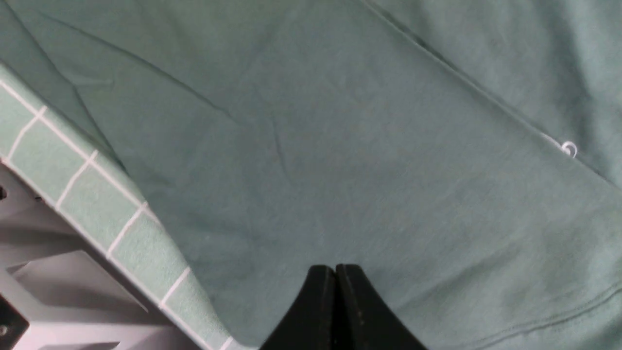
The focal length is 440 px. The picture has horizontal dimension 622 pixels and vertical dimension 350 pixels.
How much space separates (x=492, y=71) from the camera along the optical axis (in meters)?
0.251

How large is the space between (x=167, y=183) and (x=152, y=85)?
0.063 m

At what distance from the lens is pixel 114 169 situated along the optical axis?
0.286 meters

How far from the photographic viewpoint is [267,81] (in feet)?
0.883

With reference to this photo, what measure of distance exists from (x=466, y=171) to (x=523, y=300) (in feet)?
0.263

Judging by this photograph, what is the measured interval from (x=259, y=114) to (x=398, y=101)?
3.31 inches

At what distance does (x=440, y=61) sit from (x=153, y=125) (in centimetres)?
18.0

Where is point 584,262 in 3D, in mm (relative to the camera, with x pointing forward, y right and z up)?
(247, 148, -44)

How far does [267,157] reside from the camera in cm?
27.0

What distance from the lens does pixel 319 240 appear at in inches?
10.41

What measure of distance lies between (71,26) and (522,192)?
29.8 cm

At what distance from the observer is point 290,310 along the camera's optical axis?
90 mm

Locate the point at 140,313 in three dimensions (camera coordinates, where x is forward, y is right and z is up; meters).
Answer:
(0.479, -0.195, -0.141)

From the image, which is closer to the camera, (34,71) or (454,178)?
(454,178)

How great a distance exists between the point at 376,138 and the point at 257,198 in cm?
8.1

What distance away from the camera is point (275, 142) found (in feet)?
0.882

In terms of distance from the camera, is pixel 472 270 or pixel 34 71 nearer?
pixel 472 270

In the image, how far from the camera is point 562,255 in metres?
0.249

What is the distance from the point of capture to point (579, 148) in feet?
0.806

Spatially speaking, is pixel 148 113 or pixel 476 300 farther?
pixel 148 113

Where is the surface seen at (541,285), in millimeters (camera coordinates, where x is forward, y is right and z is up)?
(251, 125, -58)
